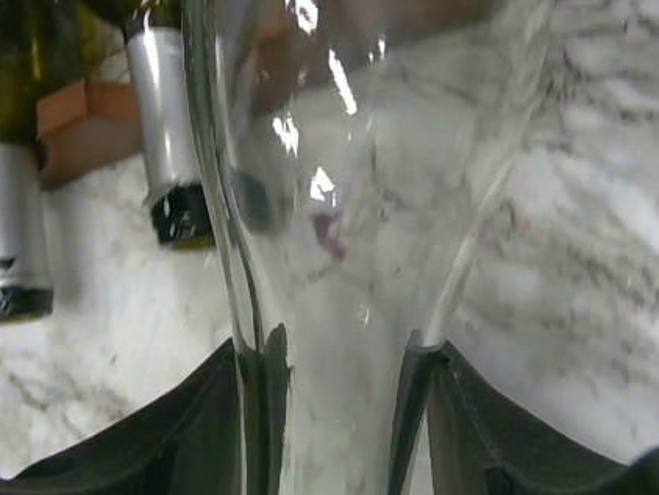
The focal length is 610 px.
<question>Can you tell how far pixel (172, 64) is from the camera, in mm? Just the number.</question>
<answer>205</answer>
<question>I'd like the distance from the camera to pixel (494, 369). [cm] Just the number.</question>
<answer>18.0</answer>
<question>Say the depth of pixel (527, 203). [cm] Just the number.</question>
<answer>18.3</answer>
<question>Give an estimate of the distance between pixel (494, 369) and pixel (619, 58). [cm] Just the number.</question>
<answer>9.9</answer>
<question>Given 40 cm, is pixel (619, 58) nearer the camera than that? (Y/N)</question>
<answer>Y</answer>
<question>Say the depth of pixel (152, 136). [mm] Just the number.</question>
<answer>203</answer>
